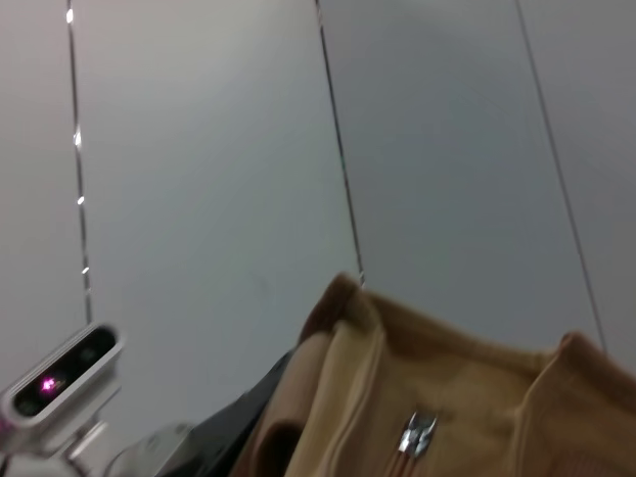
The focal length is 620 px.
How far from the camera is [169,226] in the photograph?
0.894 m

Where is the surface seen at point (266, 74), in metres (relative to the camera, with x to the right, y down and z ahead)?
(-0.084, -0.270, 1.018)

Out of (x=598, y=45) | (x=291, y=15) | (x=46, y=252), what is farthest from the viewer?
(x=291, y=15)

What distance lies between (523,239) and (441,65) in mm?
265

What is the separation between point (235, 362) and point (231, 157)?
1.018 feet

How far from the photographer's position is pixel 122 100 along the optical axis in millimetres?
907

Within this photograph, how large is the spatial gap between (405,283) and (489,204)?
0.663 feet

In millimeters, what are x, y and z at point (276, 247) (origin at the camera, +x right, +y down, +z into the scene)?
(-64, 14, 956)

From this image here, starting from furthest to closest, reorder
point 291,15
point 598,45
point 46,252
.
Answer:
point 291,15
point 46,252
point 598,45

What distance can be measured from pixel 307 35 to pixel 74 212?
1.630 feet

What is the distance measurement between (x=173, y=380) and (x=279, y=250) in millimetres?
247

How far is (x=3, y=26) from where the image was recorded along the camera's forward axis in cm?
85.8

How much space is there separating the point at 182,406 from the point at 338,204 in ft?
1.303

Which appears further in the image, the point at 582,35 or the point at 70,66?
the point at 70,66

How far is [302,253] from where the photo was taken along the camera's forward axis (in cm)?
97.2

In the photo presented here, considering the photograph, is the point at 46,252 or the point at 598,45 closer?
the point at 598,45

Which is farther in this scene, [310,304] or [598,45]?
[310,304]

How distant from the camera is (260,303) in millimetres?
927

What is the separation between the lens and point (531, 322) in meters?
0.725

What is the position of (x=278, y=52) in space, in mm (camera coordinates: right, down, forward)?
(-66, -310, 1037)

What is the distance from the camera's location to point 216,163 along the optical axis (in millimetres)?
945

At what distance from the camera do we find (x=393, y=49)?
919 millimetres

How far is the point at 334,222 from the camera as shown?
3.312 feet
